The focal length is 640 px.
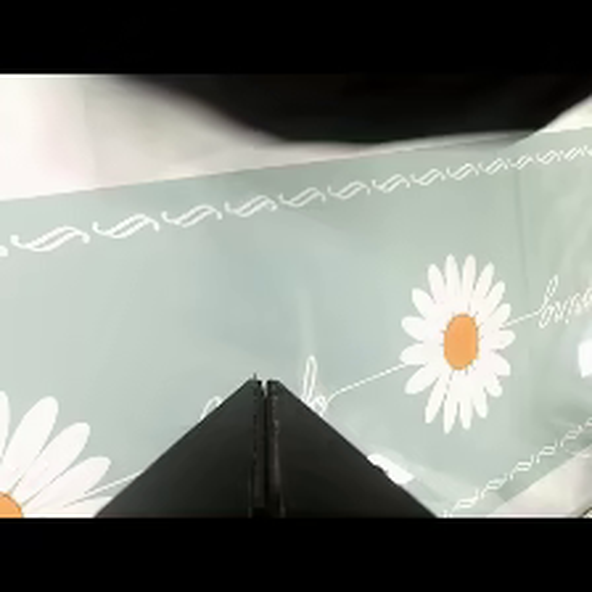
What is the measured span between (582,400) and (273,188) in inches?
13.71

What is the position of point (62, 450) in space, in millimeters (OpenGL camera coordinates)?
(-92, -62, -274)

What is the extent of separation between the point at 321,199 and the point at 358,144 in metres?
0.044

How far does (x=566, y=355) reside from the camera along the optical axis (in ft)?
1.669

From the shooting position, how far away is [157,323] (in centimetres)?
29.9

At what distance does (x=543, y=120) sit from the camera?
0.476 meters

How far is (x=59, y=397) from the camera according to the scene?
0.273 m

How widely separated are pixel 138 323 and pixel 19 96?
4.27 inches

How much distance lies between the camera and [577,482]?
1.724 ft

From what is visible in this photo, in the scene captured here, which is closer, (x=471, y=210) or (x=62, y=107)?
(x=62, y=107)

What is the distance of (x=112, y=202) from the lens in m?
0.285

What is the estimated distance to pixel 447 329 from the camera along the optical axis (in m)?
0.423

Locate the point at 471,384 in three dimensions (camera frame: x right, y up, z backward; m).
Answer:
(0.135, -0.054, -0.439)

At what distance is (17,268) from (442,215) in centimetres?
26.9

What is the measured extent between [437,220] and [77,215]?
0.236 m

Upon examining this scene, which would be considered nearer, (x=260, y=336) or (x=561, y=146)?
(x=260, y=336)

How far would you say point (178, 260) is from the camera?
30.5 cm

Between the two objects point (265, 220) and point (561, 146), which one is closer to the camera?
point (265, 220)

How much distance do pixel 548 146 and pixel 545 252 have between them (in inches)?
3.17

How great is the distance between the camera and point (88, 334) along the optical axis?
28.0cm

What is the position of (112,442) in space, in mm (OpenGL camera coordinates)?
(-74, -62, -288)
